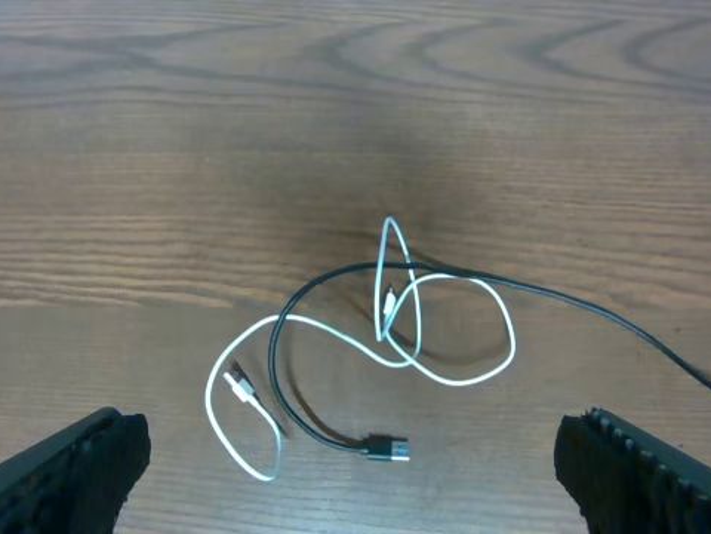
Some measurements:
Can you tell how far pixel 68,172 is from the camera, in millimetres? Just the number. 432
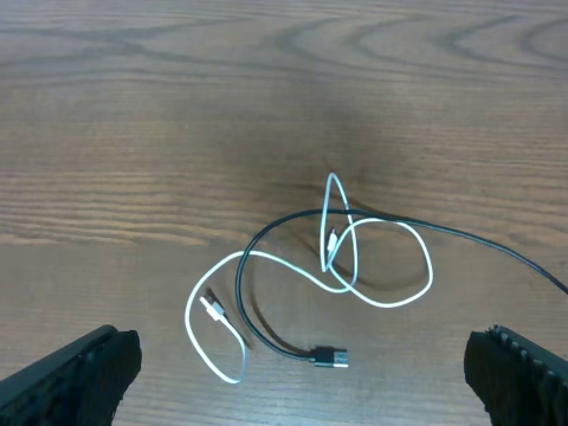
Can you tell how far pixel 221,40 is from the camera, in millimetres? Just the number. 473
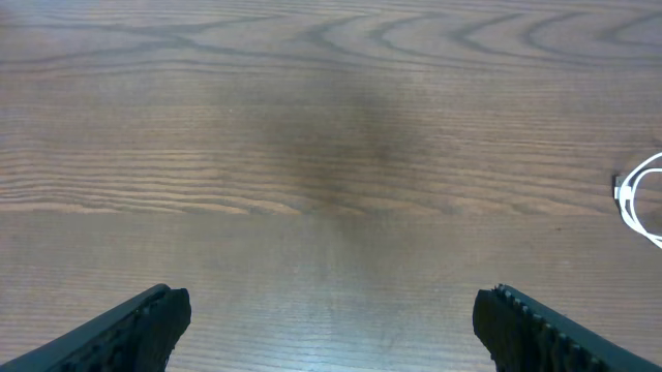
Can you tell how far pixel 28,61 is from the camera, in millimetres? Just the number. 471
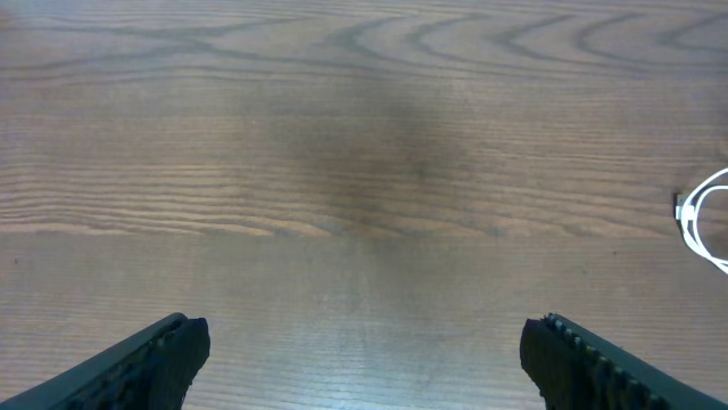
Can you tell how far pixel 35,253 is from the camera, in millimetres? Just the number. 393
